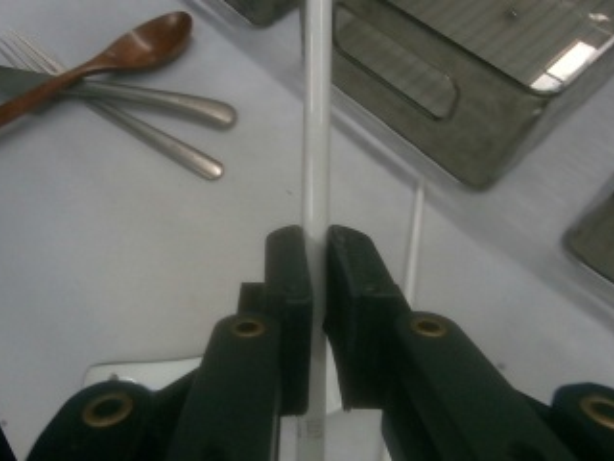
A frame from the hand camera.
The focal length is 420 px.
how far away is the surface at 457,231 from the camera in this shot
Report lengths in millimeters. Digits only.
228

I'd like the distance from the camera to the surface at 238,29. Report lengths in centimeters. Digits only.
30.1

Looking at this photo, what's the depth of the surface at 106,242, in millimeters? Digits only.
230

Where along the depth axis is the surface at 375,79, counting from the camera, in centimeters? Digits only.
23.7

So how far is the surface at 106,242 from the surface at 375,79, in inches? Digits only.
7.0

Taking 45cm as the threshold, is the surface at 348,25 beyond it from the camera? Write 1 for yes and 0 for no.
0

